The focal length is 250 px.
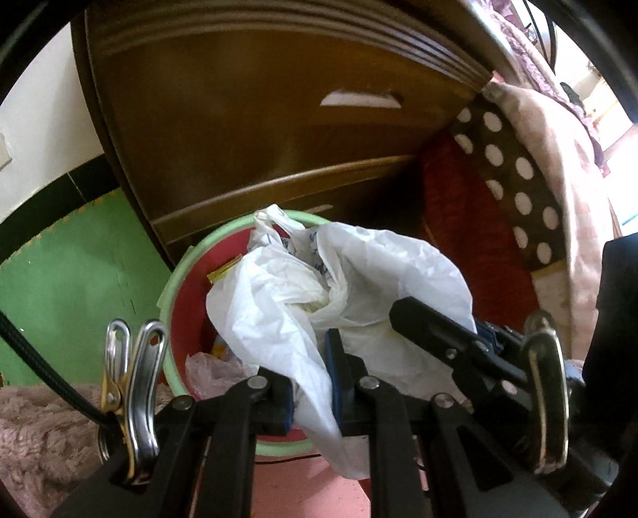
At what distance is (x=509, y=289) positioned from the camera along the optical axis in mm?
297

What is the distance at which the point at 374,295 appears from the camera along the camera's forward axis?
5.73 inches

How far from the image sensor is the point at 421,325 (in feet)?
0.358

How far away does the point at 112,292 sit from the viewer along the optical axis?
0.390 metres

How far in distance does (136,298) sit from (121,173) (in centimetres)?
38.4

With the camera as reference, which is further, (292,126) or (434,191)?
(434,191)

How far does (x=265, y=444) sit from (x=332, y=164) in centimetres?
29.5

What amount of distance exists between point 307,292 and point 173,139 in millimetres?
127

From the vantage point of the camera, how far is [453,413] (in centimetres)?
5.7

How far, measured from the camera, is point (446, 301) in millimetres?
121

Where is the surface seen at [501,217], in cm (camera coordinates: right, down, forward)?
(28.1, -7.8, 27.3)

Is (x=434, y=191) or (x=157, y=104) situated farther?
(x=434, y=191)

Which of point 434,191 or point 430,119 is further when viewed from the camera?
point 434,191

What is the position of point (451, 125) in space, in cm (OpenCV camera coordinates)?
(21.2, -21.9, 27.3)

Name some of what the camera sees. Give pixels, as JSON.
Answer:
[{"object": "shiny metal spring clip", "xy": [134, 399]}, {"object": "fluffy pink rug", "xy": [36, 434]}, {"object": "pink checked blanket", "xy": [566, 167]}, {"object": "black braided cable", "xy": [44, 379]}]

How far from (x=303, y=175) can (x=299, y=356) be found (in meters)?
0.208

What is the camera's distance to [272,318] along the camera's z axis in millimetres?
106

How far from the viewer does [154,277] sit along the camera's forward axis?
43.1 centimetres
